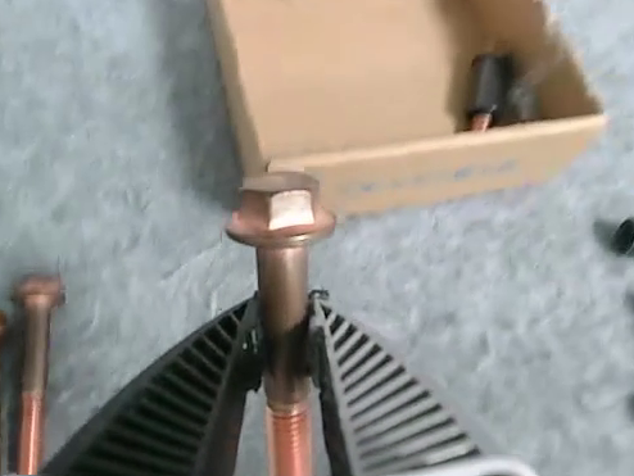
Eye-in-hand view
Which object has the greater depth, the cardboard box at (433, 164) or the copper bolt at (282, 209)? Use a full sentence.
Of the cardboard box at (433, 164) and the copper bolt at (282, 209), the more remote from the camera is the cardboard box.
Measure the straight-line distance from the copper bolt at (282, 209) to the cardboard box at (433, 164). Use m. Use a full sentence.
distance from the copper bolt at (282, 209) to the cardboard box at (433, 164) is roughly 0.147 m
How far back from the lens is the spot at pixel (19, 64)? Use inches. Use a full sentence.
The spot at pixel (19, 64) lies at roughly 11.5 in from the camera.
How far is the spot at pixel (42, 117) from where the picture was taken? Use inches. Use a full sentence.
The camera is separated from the spot at pixel (42, 117) by 11.0 in.
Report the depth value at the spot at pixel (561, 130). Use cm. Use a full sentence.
The estimated depth of the spot at pixel (561, 130) from the camera is 25.0 cm.
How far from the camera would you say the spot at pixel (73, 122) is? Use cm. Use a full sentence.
In camera coordinates, the spot at pixel (73, 122) has a depth of 28.2 cm.
